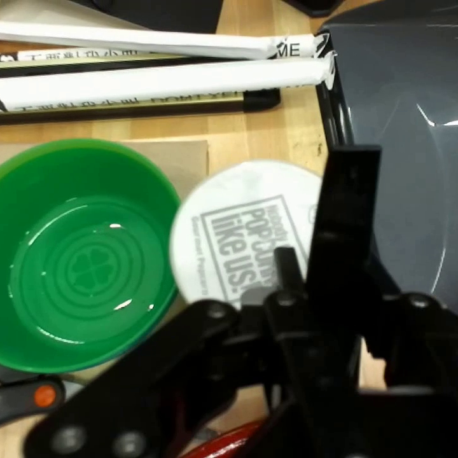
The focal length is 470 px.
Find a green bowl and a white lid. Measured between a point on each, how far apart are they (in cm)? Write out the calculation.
Green bowl: pixel (60, 290), depth ≈ 26.6 cm
White lid: pixel (246, 214), depth ≈ 19.7 cm
Gap across the image ≈ 11.3 cm
Depth gap = 26.6 − 19.7 = 6.9 cm
Total distance = √(gap across the image² + depth gap²) = √(11.3² + 6.9²) = 13.2 cm
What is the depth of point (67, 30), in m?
0.317
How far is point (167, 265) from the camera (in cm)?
26.6
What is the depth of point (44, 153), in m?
0.251
